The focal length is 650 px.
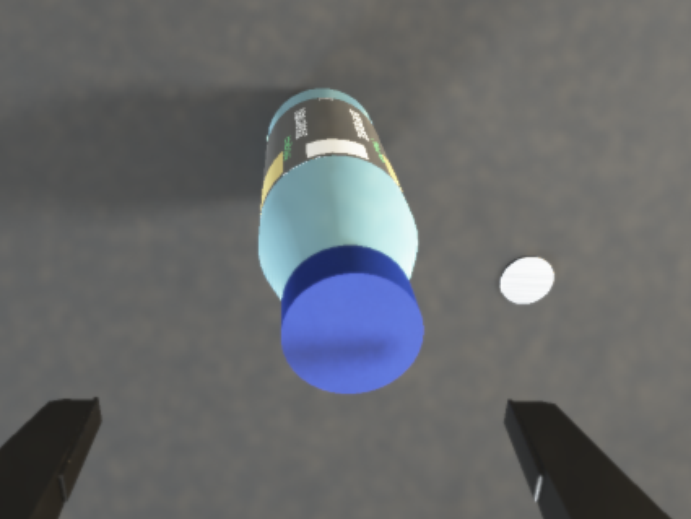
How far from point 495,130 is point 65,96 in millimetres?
166

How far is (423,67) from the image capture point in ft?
0.82

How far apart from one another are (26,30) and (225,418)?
190mm

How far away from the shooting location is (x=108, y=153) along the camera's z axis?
0.25m

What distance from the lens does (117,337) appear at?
0.960ft

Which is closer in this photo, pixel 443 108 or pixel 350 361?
pixel 350 361

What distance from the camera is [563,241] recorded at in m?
0.29

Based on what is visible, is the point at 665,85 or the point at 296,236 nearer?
the point at 296,236

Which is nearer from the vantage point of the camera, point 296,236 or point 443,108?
point 296,236

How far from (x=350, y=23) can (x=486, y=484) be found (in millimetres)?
246

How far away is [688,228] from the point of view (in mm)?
290

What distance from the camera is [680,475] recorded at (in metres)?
0.36

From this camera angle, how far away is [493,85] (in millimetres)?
254

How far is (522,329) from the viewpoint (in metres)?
0.31

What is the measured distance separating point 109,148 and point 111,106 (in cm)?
1.7

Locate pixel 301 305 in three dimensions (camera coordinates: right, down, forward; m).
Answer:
(-0.009, 0.009, 0.133)

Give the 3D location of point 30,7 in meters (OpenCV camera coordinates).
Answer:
(-0.112, -0.089, 0.228)
